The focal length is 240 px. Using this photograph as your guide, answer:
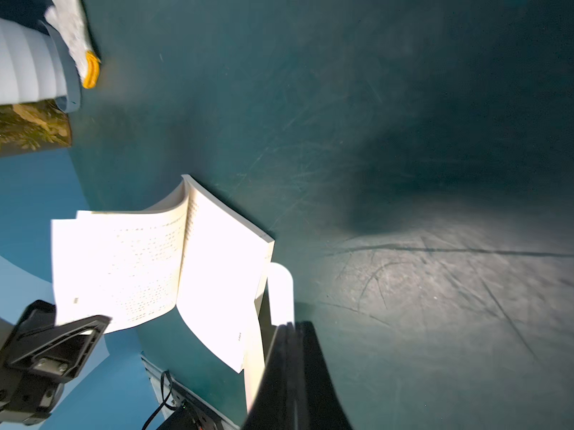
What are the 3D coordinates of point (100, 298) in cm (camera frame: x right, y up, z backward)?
(-17.8, -7.4, -23.0)

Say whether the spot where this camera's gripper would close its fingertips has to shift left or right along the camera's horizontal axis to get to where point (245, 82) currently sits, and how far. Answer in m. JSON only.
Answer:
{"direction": "left", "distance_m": 0.030}

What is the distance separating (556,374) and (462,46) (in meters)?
0.140

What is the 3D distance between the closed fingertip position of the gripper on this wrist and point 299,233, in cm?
9.2

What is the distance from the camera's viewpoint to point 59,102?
44.0 centimetres

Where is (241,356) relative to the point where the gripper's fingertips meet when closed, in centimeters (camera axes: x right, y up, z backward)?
(-5.0, -9.9, -17.6)

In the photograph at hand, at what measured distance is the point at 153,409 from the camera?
703mm

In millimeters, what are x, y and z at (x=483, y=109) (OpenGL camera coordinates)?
(82, 41, -100)

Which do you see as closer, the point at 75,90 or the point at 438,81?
the point at 438,81

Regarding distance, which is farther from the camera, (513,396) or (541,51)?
(513,396)

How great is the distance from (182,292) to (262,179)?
21.0 centimetres

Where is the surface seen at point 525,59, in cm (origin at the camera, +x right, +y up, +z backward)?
(8.9, 5.4, -8.9)

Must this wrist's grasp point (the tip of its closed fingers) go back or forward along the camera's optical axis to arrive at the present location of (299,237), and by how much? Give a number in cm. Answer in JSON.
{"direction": "forward", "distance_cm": 8.5}

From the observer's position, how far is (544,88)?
88 millimetres

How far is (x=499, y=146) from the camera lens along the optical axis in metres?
0.100

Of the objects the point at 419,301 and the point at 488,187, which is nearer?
the point at 488,187

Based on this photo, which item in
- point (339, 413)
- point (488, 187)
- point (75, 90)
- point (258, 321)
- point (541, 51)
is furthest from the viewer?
point (75, 90)

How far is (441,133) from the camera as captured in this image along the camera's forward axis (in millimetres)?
111

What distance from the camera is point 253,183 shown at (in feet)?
0.648

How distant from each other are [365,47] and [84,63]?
402mm

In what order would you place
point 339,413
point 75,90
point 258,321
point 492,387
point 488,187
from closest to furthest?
point 339,413
point 488,187
point 492,387
point 258,321
point 75,90

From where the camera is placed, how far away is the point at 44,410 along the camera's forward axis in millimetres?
251

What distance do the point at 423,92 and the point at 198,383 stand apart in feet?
1.593

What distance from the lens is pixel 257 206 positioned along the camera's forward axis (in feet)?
0.662

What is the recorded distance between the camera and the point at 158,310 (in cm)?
29.4

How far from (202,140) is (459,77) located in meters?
0.196

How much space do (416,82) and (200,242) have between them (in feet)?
0.753
